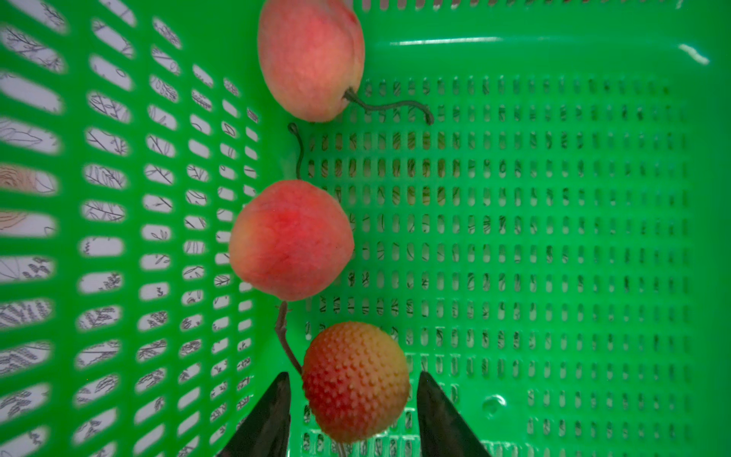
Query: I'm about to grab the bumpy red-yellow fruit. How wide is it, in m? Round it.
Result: 0.04 m
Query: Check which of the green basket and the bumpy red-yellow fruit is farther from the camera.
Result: The green basket
